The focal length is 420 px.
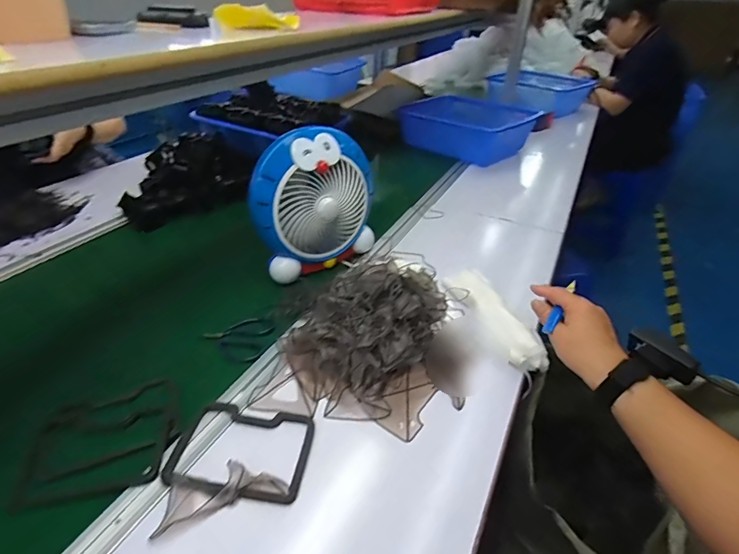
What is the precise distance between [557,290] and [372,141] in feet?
3.617

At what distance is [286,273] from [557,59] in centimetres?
223.9

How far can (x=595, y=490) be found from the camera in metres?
0.838

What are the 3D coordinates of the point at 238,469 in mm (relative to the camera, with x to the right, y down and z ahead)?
(-140, 205, 449)

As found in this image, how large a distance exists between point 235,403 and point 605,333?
0.454 metres

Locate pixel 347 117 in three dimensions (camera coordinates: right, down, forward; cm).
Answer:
(-6.6, -46.8, 122.9)

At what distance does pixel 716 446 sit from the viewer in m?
0.381

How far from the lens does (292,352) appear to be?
587mm

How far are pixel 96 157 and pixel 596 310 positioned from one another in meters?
1.196

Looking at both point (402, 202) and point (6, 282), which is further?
point (402, 202)

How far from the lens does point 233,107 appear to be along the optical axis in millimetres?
1150

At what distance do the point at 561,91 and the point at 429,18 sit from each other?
34.56 inches

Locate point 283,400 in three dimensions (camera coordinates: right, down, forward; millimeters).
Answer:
(-111, 159, 540)

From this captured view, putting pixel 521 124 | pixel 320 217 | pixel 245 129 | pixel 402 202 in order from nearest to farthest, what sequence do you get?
1. pixel 320 217
2. pixel 245 129
3. pixel 521 124
4. pixel 402 202

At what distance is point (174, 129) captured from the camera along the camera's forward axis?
1155 millimetres

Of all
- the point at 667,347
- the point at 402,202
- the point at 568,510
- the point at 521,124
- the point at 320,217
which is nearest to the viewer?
the point at 667,347

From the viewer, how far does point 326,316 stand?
0.639m

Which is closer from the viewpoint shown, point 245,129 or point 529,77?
point 245,129

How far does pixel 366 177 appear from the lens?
29.36 inches

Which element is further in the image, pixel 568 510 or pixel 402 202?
pixel 402 202

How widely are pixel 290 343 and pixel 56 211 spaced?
2.261 feet

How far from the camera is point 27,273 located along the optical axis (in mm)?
777

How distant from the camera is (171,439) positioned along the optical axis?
0.484 meters
